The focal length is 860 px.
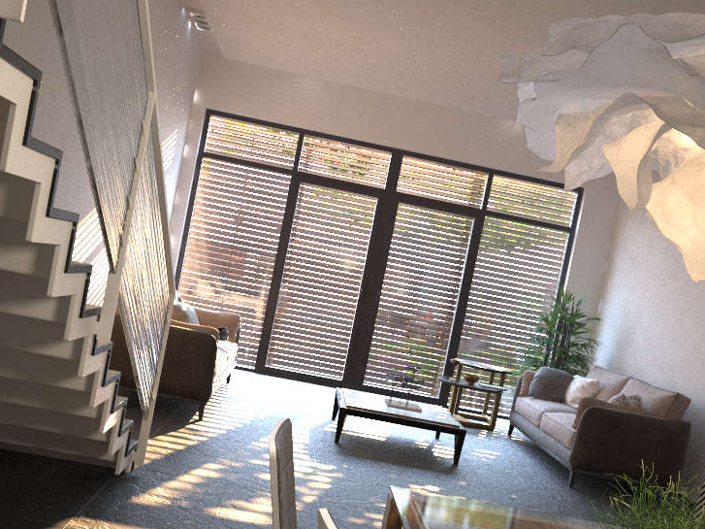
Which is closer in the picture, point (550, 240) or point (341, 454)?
point (341, 454)

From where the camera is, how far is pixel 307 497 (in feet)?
16.5

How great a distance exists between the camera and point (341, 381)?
10.2 metres

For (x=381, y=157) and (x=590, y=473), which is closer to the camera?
(x=590, y=473)

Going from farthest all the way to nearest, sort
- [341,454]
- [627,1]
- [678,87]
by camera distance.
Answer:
1. [341,454]
2. [627,1]
3. [678,87]

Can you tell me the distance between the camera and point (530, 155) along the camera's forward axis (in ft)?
33.4

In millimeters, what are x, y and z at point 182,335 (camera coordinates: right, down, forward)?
(-1307, 548, 6635)

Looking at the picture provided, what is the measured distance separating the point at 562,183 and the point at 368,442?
4.66 meters

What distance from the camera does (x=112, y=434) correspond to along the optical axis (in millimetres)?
4238

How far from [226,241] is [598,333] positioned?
4.52 m

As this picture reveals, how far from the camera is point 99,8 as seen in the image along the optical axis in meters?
2.56

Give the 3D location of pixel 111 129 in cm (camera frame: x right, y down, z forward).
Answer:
(-81, -45, 293)

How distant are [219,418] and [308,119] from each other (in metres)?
4.33

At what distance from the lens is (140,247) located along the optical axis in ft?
12.3

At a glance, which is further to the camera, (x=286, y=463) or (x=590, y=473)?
(x=590, y=473)

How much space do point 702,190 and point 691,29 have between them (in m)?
0.31

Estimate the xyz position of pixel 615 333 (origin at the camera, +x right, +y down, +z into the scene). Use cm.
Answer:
(293, 77, 948)

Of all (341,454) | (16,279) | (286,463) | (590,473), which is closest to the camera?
(286,463)

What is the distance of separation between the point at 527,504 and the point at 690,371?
246 centimetres

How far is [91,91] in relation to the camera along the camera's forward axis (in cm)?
263

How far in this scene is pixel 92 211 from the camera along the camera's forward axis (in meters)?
6.53

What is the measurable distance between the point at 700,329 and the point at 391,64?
3806mm

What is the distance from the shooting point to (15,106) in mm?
2202
